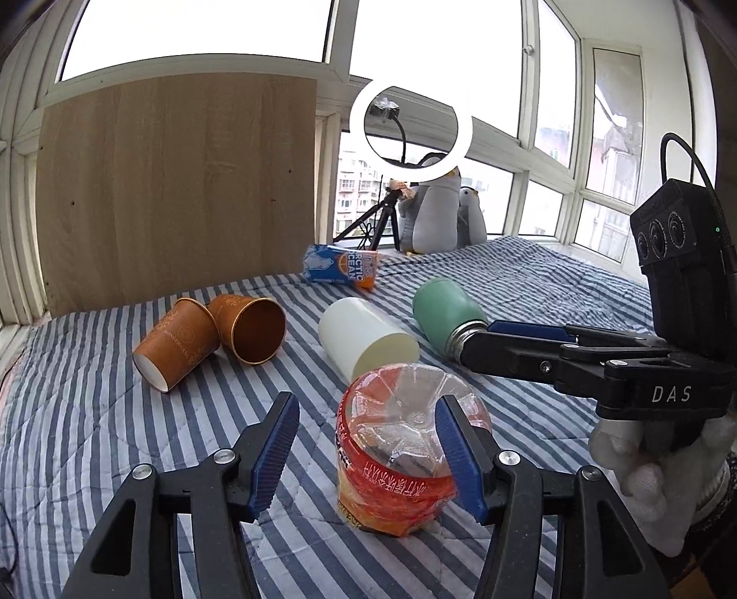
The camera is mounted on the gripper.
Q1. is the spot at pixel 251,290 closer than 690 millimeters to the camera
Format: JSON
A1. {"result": true}

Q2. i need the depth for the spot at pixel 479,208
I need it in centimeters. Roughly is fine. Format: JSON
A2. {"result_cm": 89}

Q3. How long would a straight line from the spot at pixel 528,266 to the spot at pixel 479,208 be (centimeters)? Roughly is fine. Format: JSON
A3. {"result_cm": 25}

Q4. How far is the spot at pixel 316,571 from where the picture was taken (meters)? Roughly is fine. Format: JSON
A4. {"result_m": 0.12}

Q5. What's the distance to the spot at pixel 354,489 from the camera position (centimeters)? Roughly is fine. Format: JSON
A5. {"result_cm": 13}

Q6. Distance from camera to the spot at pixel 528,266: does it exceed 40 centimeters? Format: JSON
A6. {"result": true}

